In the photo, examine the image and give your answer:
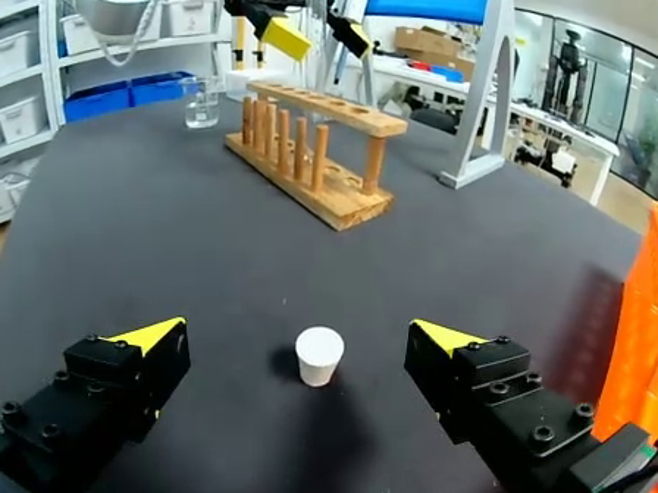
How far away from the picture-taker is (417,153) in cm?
42.6

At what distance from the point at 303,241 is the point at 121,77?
7.752ft

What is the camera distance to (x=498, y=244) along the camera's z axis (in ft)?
0.837

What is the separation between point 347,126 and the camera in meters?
0.503

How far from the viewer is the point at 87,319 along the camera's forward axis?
0.149 metres

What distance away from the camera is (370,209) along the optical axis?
26.6cm

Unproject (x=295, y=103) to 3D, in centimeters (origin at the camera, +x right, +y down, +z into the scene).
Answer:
(-3.2, -14.5, 28.9)

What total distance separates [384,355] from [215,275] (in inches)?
4.74

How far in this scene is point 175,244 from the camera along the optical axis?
8.66 inches

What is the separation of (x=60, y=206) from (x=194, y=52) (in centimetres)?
228.7

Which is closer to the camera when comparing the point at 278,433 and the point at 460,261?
the point at 278,433

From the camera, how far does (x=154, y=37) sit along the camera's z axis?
48.17 inches

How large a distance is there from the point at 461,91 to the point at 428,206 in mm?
1763

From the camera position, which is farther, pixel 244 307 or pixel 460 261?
pixel 460 261

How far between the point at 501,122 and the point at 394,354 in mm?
379

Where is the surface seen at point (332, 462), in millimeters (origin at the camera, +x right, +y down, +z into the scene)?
(4, 96, 113)

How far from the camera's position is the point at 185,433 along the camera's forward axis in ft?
0.372

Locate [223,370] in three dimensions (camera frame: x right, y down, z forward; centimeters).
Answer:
(-5.3, 6.5, 14.5)

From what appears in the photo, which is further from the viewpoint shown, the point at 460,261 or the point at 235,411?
the point at 460,261

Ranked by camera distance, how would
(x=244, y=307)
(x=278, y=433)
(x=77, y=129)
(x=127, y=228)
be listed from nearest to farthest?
1. (x=278, y=433)
2. (x=244, y=307)
3. (x=127, y=228)
4. (x=77, y=129)

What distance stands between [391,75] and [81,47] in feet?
6.765

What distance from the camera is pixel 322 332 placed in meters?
0.141

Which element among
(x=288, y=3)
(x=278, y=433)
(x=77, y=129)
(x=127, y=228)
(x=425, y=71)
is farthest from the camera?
(x=425, y=71)
